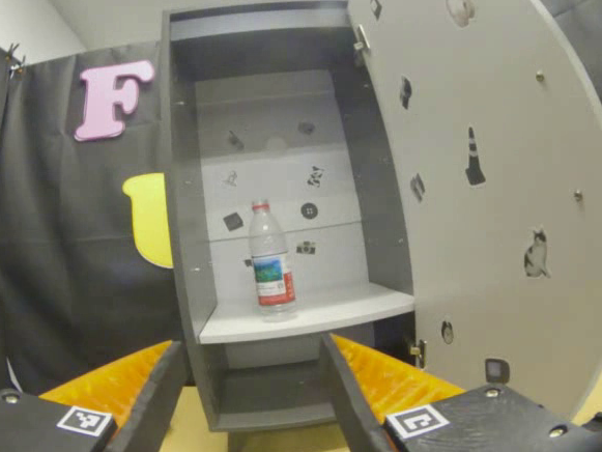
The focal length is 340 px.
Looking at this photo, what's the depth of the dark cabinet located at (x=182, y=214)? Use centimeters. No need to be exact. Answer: 50 cm.
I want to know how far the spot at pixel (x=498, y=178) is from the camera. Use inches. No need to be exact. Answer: 11 in.
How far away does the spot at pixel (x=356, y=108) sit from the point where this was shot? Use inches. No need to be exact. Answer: 27 in.
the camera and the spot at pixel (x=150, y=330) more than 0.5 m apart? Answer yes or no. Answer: Yes.
